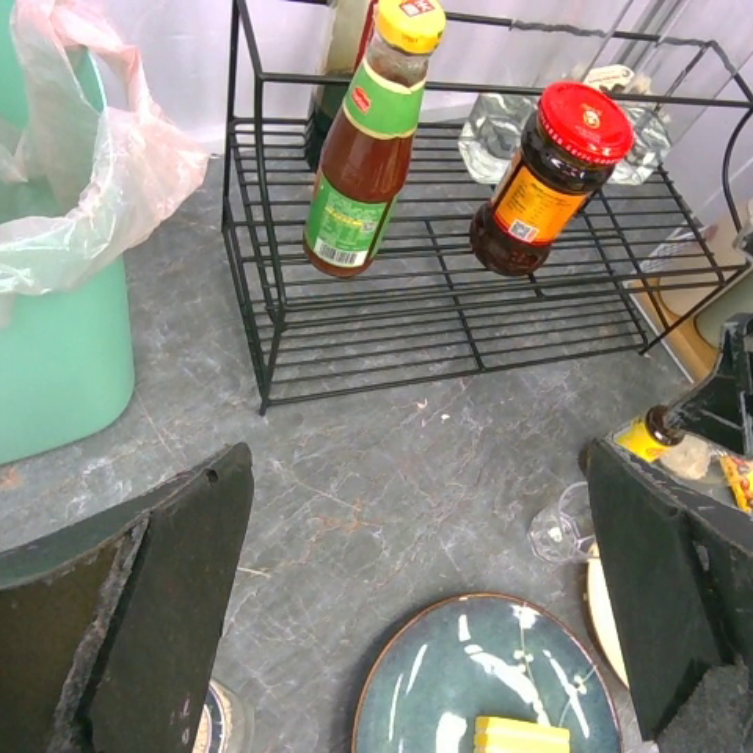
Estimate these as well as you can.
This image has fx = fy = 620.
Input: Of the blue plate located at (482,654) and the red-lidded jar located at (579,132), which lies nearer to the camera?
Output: the red-lidded jar
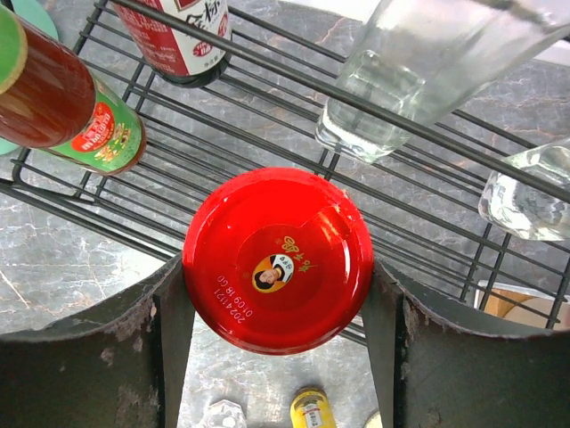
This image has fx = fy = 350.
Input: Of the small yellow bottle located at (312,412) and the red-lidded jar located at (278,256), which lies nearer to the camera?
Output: the red-lidded jar
